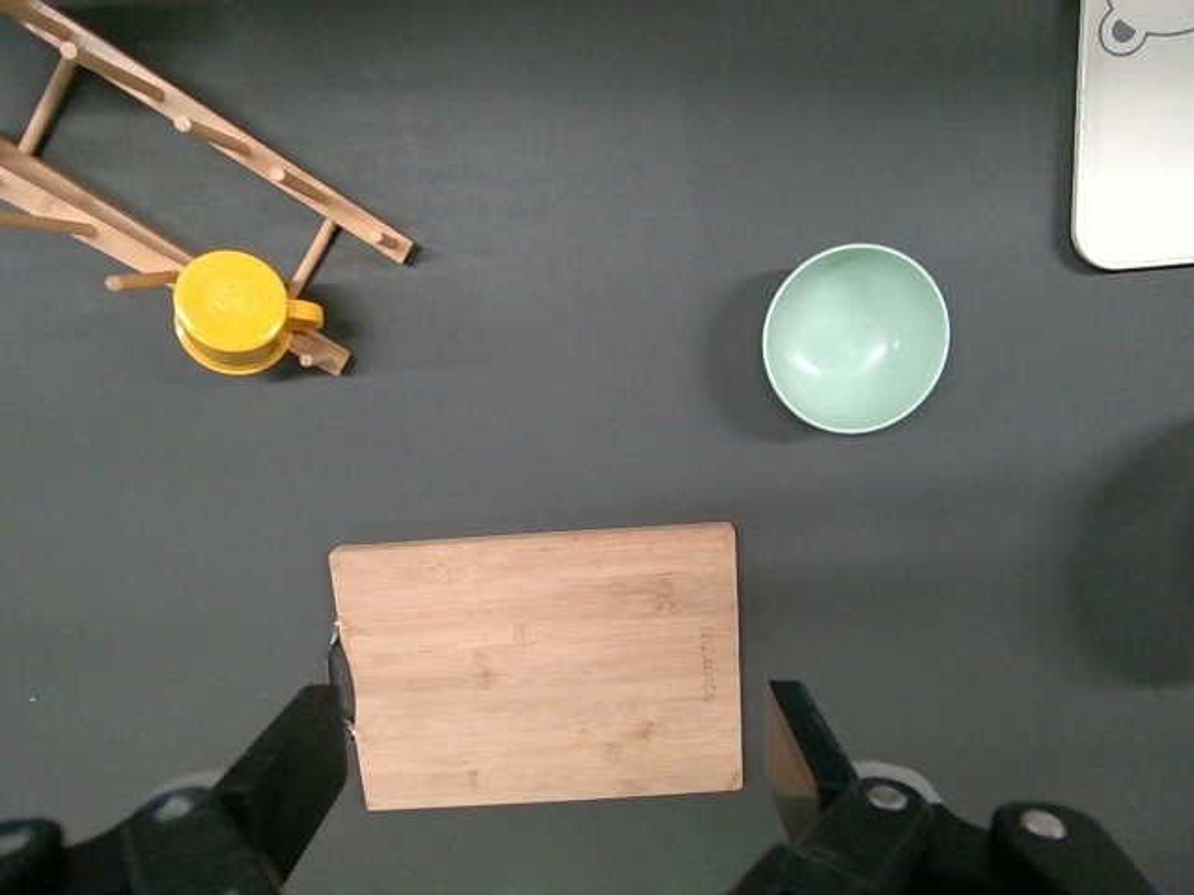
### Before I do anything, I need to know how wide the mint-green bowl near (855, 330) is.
0.132 metres

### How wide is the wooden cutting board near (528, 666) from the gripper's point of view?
0.325 metres

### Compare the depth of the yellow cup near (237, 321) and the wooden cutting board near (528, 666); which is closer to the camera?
the yellow cup

